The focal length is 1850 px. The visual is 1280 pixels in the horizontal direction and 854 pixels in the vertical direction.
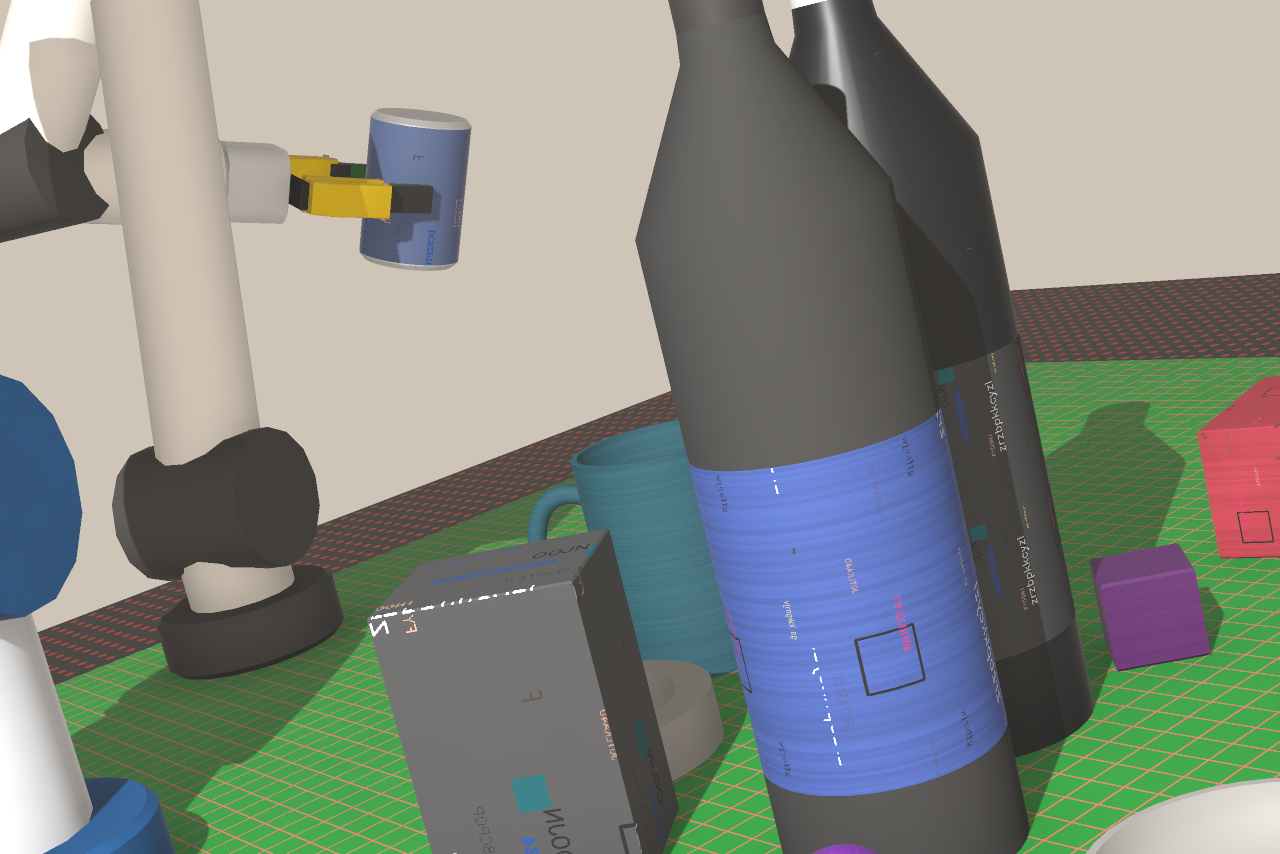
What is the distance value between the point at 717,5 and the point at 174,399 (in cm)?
59.9

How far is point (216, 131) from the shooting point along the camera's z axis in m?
1.127

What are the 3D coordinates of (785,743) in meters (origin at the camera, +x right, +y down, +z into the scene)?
(0.049, 0.107, 0.624)

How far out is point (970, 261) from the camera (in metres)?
0.683

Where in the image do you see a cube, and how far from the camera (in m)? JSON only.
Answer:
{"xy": [1149, 607], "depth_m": 0.763}

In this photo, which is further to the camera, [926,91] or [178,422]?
[178,422]

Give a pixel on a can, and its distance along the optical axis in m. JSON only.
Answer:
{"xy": [418, 161], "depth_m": 1.334}

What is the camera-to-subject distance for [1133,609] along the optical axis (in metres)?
0.763

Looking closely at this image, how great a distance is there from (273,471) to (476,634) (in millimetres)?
471

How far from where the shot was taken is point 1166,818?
0.583m

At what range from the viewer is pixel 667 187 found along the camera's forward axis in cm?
59.7

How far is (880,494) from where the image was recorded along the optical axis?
594 mm

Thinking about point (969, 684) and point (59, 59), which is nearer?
point (969, 684)

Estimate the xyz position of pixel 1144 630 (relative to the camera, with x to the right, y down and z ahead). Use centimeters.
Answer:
(20.9, 8.4, 76.5)

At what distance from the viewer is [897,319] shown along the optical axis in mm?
596

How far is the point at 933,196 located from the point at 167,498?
581 mm

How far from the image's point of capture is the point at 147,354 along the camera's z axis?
110.4 centimetres

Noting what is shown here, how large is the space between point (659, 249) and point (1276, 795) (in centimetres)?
26.0

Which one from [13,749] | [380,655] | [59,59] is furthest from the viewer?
[59,59]
